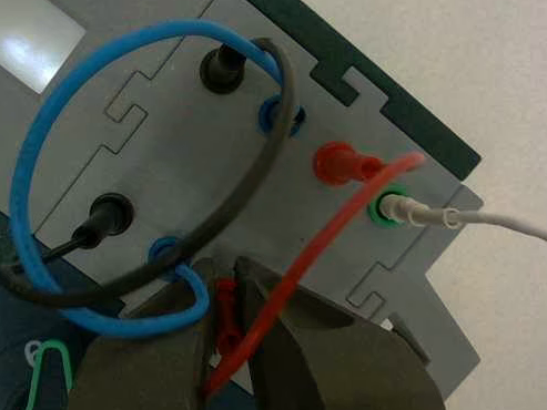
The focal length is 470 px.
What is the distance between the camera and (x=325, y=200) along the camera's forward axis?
0.156 metres

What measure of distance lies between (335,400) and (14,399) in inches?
5.03

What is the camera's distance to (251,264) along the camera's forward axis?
134 mm

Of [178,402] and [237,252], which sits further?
[237,252]

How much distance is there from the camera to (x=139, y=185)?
0.477ft

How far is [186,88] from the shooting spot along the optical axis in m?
0.143

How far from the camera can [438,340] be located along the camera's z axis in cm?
17.1

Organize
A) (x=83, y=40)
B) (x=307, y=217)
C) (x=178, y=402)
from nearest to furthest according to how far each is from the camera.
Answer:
(x=178, y=402) → (x=83, y=40) → (x=307, y=217)

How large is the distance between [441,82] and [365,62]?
27 mm

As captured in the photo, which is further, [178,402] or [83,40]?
[83,40]

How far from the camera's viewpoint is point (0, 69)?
0.436 feet

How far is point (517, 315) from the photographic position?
180 millimetres

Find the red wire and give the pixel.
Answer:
[310,249]

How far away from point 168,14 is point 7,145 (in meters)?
0.065

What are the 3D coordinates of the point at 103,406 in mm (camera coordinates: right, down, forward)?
(-25, 30, 67)

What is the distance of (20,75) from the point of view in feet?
0.441

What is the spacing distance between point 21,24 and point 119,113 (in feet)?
0.131

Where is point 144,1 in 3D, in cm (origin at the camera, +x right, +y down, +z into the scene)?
(-3.9, -6.2, 13.7)
